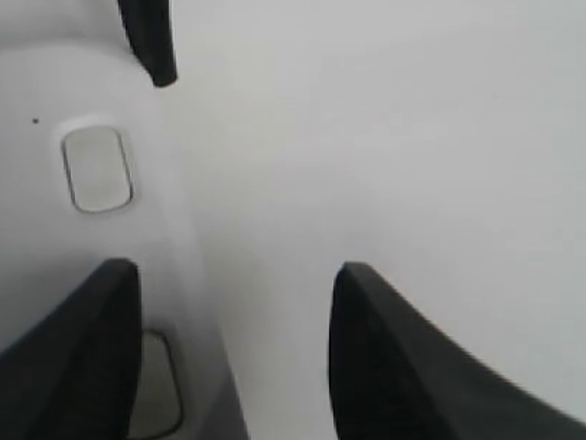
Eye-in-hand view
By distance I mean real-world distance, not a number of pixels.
Report the point-to-point distance between pixel (x=352, y=276) and pixel (x=106, y=365).
approximately 1.6 in
Pixel (x=352, y=276) is it farther from camera than pixel (x=179, y=144)? (yes/no)
no
What's the length of the vector from pixel (x=179, y=144) to pixel (x=331, y=237)?
approximately 1.7 in
